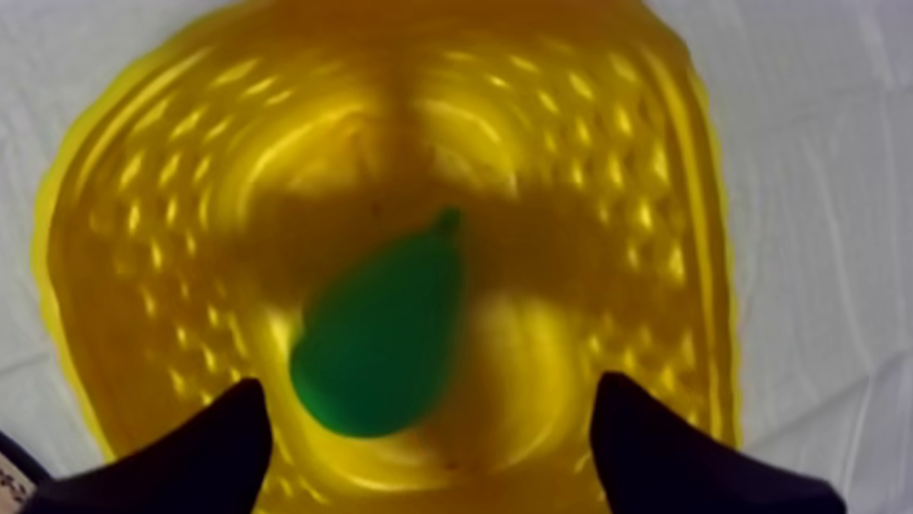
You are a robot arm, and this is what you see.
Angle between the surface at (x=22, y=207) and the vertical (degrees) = 90
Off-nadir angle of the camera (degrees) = 12
